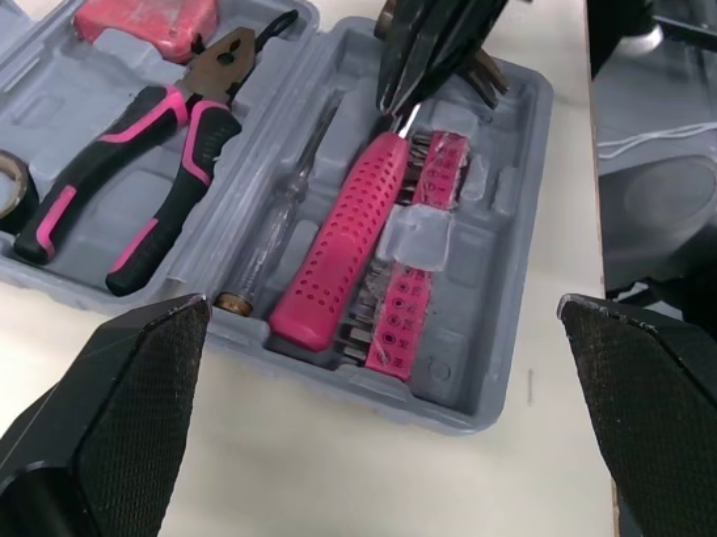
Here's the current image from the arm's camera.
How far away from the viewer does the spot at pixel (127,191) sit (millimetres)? 216 millimetres.
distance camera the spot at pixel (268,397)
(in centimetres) 18.8 centimetres.
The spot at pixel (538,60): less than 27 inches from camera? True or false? True.
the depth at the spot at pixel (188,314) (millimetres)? 91 millimetres.
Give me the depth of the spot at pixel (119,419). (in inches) 2.5 inches.
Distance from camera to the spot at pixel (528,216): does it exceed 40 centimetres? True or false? False.
